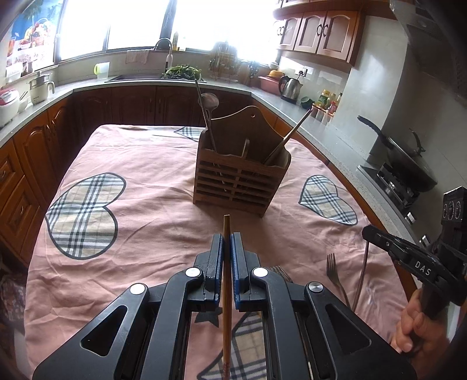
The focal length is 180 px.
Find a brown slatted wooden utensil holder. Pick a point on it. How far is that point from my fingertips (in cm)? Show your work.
Where the fingertips would meet: pixel (224, 238), depth ~ 13.1 cm
Brown slatted wooden utensil holder: pixel (227, 180), depth ~ 30.2 cm
Forward = object depth - fingertip depth = 30.2 - 13.1 = 17.1 cm
Right of the fingertips ~ 0.5 cm
Down from the fingertips ~ -5.4 cm
Straight-line distance = sqrt(forward**2 + right**2 + down**2) = sqrt(17.1**2 + 0.5**2 + (-5.4)**2) = 17.9 cm
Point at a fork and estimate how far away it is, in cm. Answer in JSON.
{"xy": [331, 268], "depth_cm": 27.5}
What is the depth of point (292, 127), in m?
0.828
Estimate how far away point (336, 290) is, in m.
0.243
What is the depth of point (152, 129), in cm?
53.6
